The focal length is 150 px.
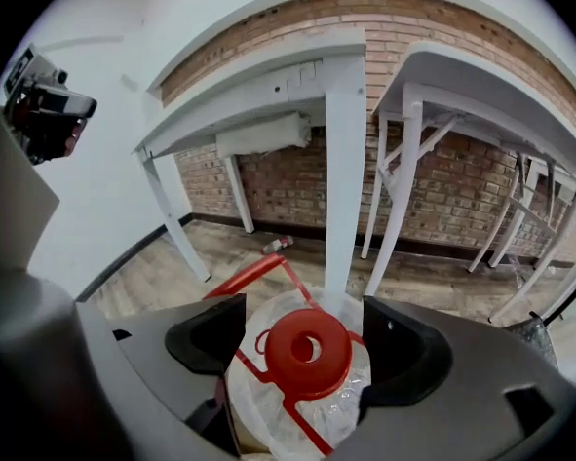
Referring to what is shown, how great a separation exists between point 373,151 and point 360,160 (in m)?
0.588

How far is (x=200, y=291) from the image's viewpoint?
77.3cm

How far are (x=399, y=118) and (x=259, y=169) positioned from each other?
0.776 metres

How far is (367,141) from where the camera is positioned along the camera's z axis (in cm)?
56.6

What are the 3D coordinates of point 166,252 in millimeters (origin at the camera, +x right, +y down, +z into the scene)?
(-1079, 202, 1100)

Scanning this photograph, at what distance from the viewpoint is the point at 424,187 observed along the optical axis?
0.548 meters

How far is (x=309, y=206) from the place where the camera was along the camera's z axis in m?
0.890

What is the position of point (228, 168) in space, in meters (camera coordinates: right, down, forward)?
(-0.387, -0.399, 0.874)

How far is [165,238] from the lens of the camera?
4.222ft

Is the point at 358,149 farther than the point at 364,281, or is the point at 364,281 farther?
the point at 364,281

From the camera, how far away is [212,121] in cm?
23.0

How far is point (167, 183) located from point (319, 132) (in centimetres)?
144.6

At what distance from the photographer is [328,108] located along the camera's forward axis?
0.149 m

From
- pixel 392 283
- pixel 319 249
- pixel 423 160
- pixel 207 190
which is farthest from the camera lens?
pixel 207 190

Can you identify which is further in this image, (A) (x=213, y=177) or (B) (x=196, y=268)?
(A) (x=213, y=177)

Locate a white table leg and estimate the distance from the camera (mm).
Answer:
(343, 174), 187 mm

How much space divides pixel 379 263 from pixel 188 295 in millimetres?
982

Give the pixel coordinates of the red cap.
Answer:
(307,352)

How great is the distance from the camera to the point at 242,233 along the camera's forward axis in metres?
1.183
